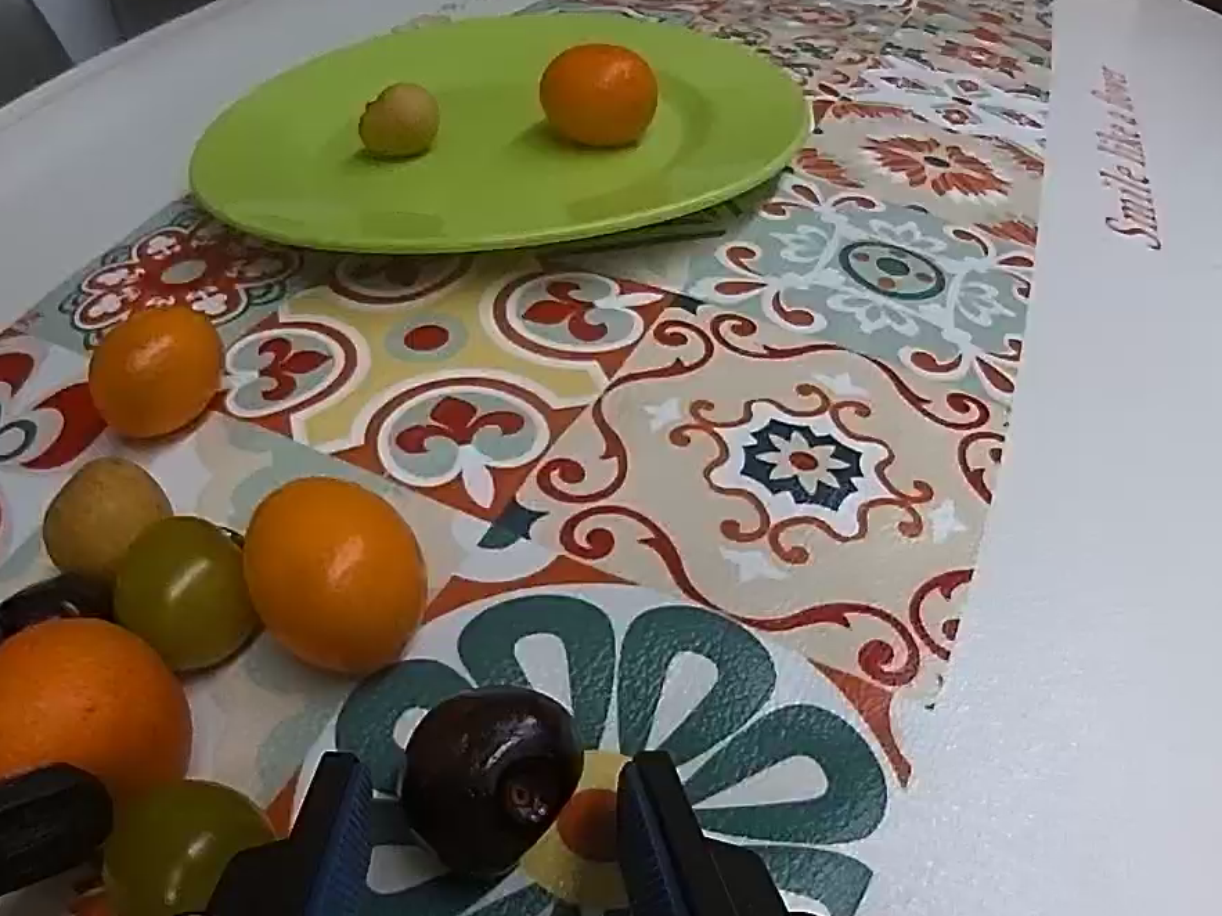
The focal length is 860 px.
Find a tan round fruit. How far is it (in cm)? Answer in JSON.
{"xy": [108, 500], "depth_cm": 15.4}
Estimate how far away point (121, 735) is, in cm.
11.5
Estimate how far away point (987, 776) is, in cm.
12.5
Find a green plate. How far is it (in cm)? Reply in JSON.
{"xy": [277, 163], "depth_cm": 27.7}
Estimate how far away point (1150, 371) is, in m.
0.186
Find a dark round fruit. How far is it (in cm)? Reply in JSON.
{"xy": [493, 763], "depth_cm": 11.3}
